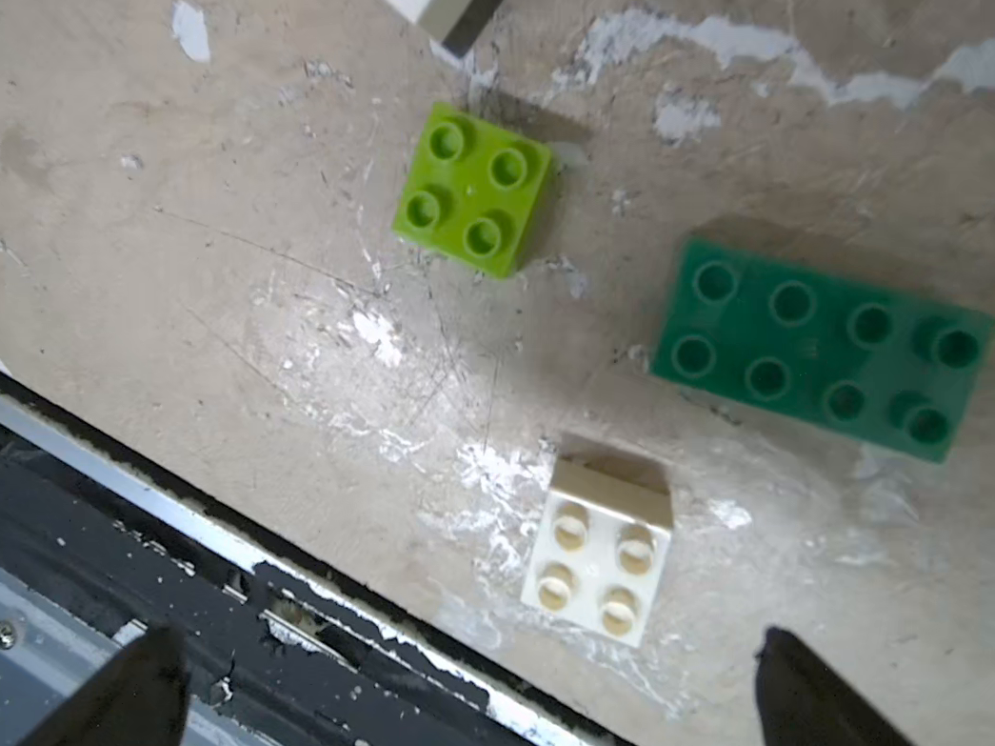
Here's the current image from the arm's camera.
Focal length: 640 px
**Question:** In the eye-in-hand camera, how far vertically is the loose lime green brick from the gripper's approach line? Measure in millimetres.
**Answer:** Up 42mm.

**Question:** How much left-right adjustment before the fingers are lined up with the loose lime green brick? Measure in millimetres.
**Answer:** Right 4mm.

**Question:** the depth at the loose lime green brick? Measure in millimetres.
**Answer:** ~155mm.

